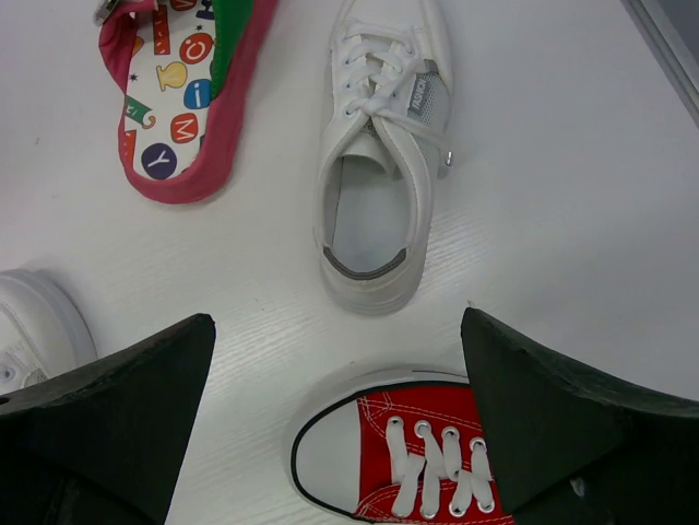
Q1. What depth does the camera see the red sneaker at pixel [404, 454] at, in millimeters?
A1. roughly 245 mm

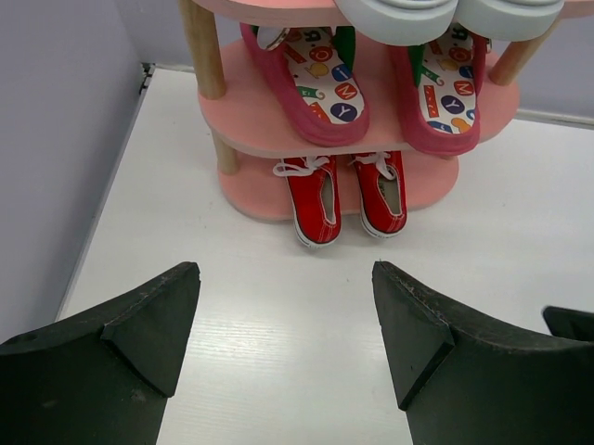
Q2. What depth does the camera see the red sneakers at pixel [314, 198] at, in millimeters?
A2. roughly 506 mm

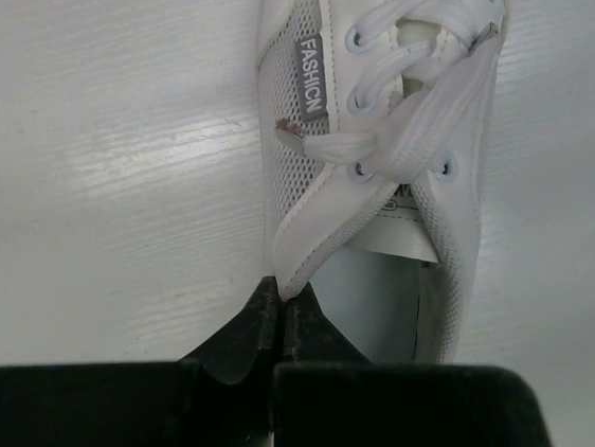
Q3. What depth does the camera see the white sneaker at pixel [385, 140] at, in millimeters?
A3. roughly 106 mm

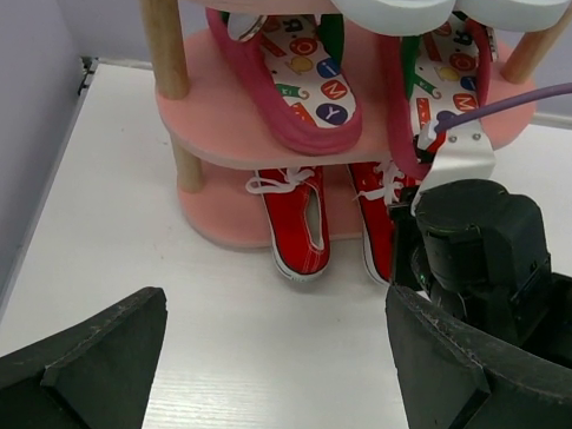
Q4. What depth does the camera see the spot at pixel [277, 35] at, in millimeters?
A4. roughly 443 mm

